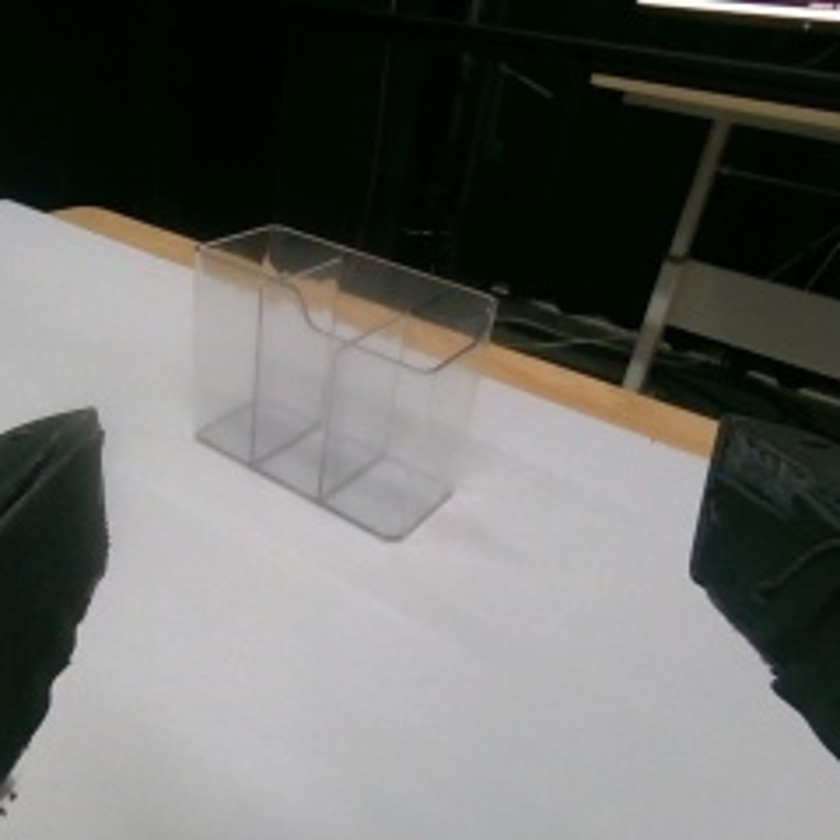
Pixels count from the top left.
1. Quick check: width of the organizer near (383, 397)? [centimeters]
13.0 cm
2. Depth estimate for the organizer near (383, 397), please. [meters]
0.307 m
